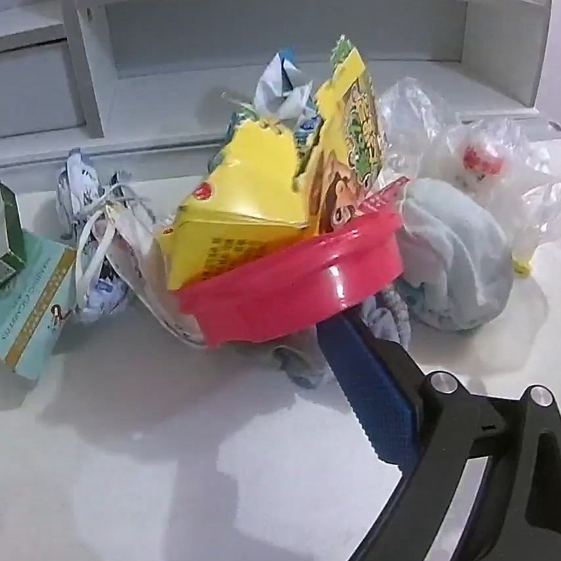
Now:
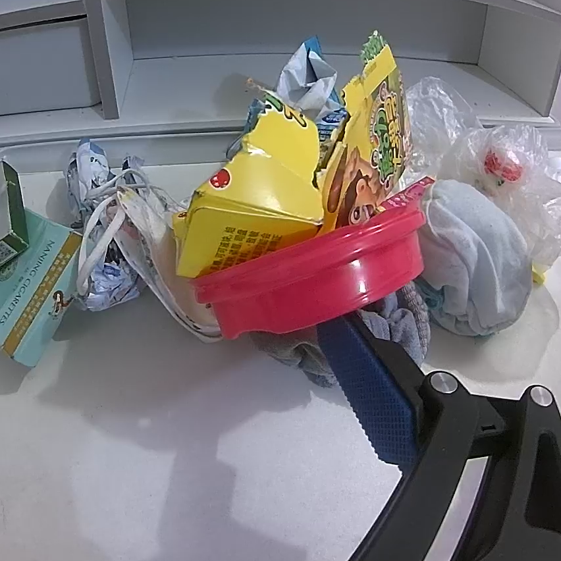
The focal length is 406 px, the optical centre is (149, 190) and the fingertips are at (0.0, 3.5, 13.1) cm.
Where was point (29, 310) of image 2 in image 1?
[29, 324]
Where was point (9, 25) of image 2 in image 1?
out of view
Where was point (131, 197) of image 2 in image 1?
[119, 211]
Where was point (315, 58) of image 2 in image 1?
[290, 67]
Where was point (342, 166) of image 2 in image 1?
[320, 170]
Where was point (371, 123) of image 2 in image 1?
[345, 125]
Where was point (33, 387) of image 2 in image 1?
[36, 403]
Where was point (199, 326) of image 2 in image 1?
[189, 334]
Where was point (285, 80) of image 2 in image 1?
[261, 91]
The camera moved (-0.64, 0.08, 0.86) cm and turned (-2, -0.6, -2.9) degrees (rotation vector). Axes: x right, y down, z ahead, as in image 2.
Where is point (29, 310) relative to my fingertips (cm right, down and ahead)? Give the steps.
In image 1: (29, 324)
Lens distortion: too large to triangulate
Depth by eye ≈ 14.2 cm
Right of the camera ≈ -4.4 cm
Down from the camera ≈ 4.5 cm
From the fingertips = (right, down, depth) - fingertips = (-4.4, 4.5, 14.2) - (0.0, 3.5, 13.1) = (-4.4, 1.0, 1.1) cm
Is that point where the fingertips would close? maybe
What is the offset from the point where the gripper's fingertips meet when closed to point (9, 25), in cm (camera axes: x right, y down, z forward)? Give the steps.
In image 1: out of view, so can't triangulate
Depth by eye ≈ 28.6 cm
Right of the camera ≈ -10.9 cm
Down from the camera ≈ -12.9 cm
From the fingertips = (right, down, depth) - fingertips = (-10.9, -12.9, 28.6) - (0.0, 3.5, 13.1) = (-10.9, -16.4, 15.5) cm
Is that point where the fingertips would close? no
